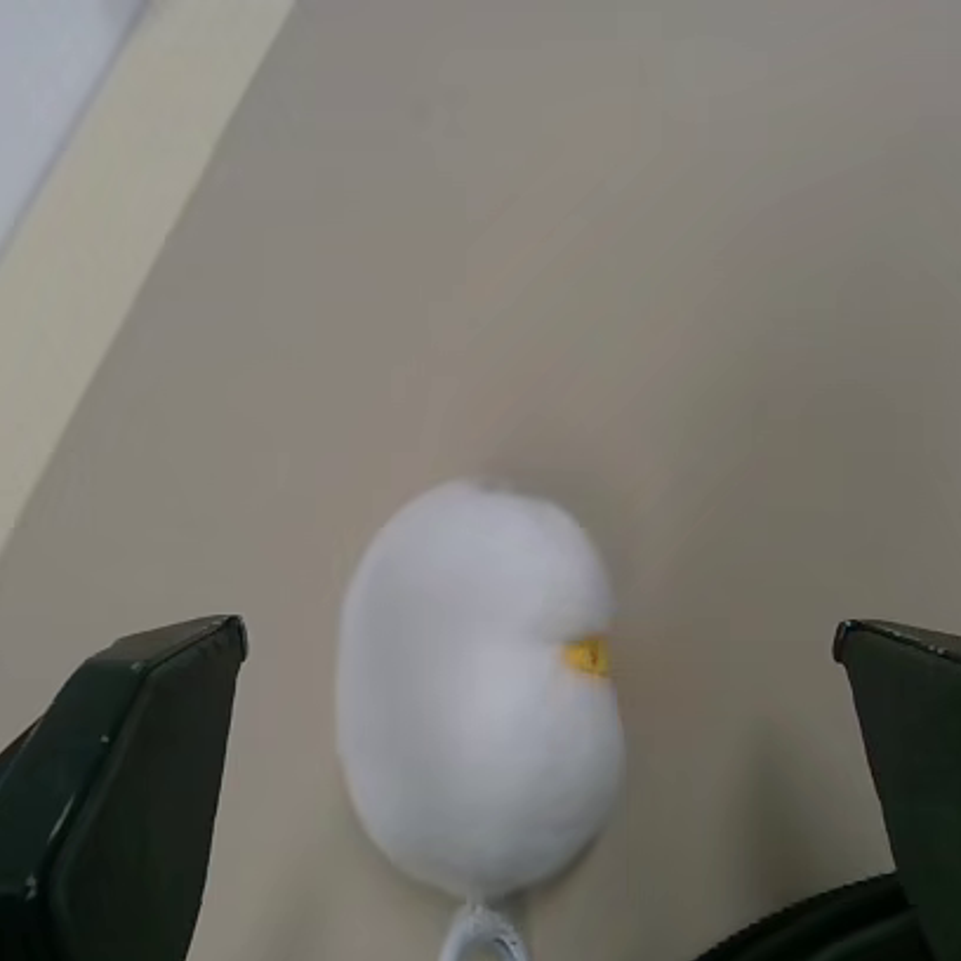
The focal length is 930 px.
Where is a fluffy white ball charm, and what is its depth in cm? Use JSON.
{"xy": [474, 688], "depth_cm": 16.0}
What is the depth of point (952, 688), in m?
0.08
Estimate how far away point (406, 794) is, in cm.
16.4
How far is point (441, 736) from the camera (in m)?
0.16
